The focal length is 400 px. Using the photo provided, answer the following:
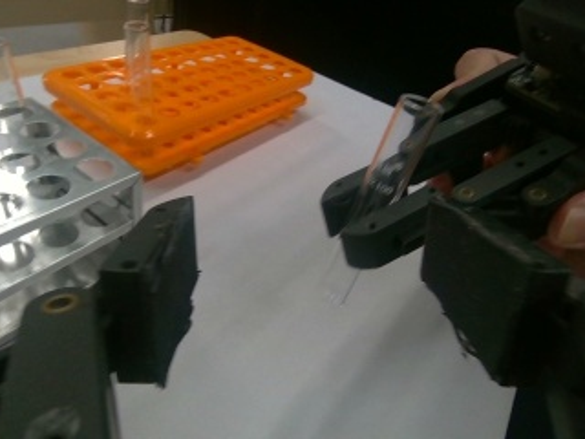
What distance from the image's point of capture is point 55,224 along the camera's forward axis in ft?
0.604

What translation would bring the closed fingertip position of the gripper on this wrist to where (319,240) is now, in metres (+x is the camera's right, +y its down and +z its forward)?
(0.016, 0.014, 0.190)

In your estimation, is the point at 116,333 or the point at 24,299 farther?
the point at 24,299

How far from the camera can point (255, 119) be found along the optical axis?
385 millimetres

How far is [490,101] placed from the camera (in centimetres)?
17.8

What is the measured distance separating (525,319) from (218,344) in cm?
17.4

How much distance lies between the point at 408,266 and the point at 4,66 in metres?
0.284

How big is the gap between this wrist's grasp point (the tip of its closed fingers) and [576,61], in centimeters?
11.7

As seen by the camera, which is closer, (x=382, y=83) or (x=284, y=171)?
(x=284, y=171)

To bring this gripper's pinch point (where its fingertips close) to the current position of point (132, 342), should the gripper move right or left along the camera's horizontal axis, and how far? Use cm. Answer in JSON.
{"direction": "left", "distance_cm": 3.4}

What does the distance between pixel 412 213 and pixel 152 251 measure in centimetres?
9.8

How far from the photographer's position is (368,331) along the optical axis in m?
0.248

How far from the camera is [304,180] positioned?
0.360 m

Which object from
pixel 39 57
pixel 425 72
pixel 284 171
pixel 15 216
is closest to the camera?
pixel 15 216

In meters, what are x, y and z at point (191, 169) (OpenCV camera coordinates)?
(-0.087, -0.043, 0.335)

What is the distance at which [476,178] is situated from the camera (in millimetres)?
151

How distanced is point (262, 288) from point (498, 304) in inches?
7.43

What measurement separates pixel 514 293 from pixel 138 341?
70mm

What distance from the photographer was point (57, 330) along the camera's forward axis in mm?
62

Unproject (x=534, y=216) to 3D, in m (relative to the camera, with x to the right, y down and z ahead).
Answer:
(0.085, -0.001, 0.144)

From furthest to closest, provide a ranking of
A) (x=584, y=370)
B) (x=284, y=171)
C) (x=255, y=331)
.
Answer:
(x=284, y=171) > (x=255, y=331) > (x=584, y=370)

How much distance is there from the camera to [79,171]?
0.619 feet

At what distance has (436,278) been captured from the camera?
0.101m

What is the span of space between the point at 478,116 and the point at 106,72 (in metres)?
0.297

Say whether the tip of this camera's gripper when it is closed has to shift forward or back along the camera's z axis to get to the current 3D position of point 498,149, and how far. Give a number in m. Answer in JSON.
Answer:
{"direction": "forward", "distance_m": 0.074}

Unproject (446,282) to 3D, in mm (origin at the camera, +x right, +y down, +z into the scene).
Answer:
(36, 15, 96)
